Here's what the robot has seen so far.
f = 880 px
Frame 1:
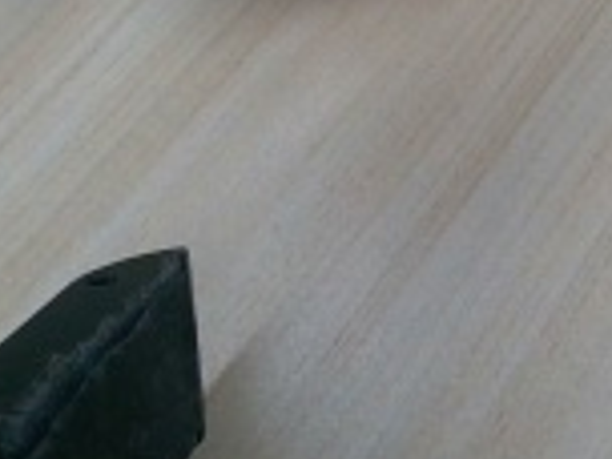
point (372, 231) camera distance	11.7 cm
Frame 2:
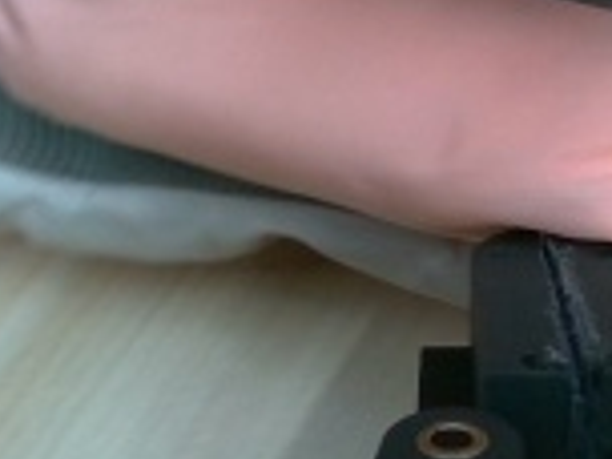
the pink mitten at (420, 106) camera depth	9.4 cm
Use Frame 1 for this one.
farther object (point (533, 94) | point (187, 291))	point (533, 94)
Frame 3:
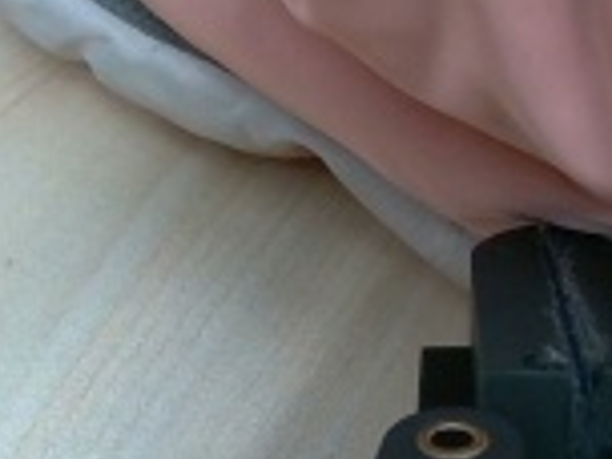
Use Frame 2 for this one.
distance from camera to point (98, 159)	11.5 cm
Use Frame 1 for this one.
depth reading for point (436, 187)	11.9 cm
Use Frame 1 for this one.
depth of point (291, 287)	11.5 cm
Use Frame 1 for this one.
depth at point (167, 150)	12.8 cm
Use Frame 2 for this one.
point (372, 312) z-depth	13.6 cm
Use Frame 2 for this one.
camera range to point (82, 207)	11.3 cm
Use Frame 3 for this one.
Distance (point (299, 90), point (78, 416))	5.5 cm
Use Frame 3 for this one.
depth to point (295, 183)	14.5 cm
